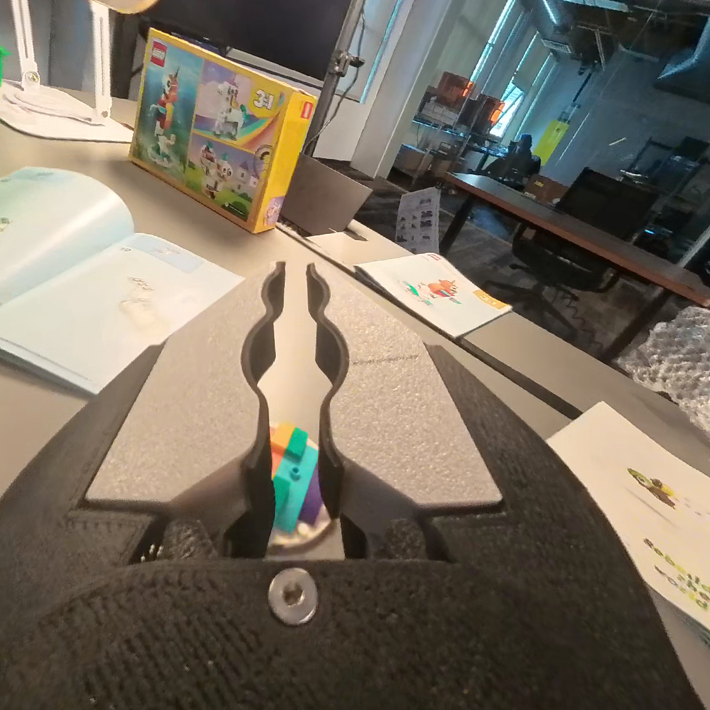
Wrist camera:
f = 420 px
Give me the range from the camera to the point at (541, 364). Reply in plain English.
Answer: Around 44.4 cm.
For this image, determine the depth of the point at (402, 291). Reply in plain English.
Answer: It's 44.4 cm away.
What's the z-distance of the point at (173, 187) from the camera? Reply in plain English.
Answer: The camera is 43.2 cm from the point at (173, 187).
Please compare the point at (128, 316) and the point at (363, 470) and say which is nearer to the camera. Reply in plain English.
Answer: The point at (363, 470), it seems.
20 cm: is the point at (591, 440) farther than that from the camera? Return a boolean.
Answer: true
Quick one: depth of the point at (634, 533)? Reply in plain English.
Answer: About 28.8 cm from the camera.
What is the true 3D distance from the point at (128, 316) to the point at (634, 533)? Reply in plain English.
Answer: That's roughly 32.6 cm.
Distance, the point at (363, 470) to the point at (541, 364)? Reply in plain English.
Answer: Around 41.0 cm, point to point.
